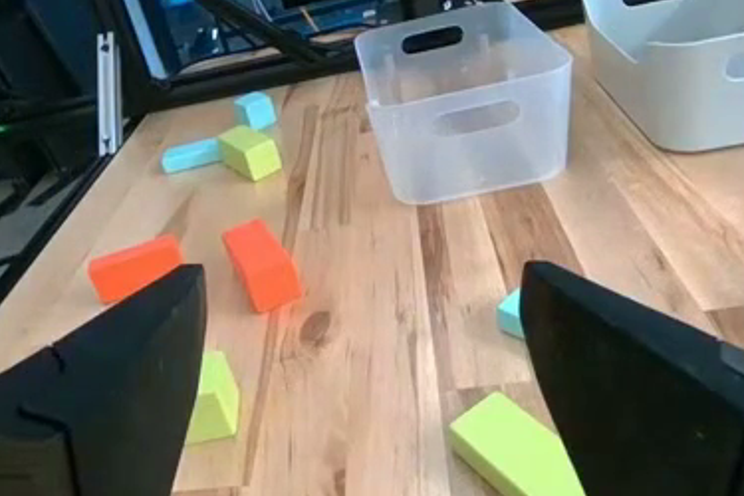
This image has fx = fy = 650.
[INFO] lateral move to align with the red-orange block seen at x=260, y=256: 4.3 centimetres left
[INFO] viewer distance to the lime green bar seen at x=506, y=445: 26.0 centimetres
[INFO] wrist-cam fingertip alignment to the lime green bar seen at x=506, y=445: 6.9 centimetres right, 13.8 centimetres down
[INFO] sideways alignment to the small green block seen at x=215, y=413: 5.8 centimetres left
